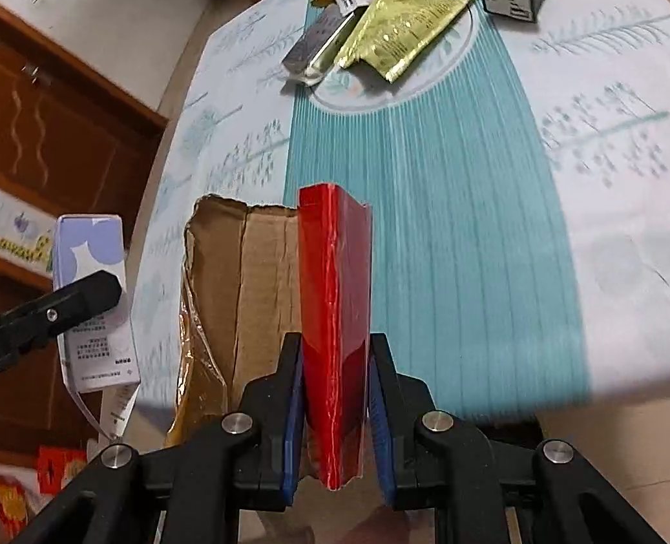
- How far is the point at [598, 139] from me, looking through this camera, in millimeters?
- The camera is 230 mm from the point at [598, 139].
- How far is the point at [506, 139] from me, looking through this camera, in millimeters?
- The camera is 277 mm from the point at [506, 139].
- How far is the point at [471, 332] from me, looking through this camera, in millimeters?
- The camera is 249 mm from the point at [471, 332].
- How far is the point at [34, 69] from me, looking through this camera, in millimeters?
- The camera is 1775 mm from the point at [34, 69].
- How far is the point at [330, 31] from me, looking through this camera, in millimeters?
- The camera is 418 mm from the point at [330, 31].
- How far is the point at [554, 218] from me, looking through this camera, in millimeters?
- The camera is 237 mm from the point at [554, 218].
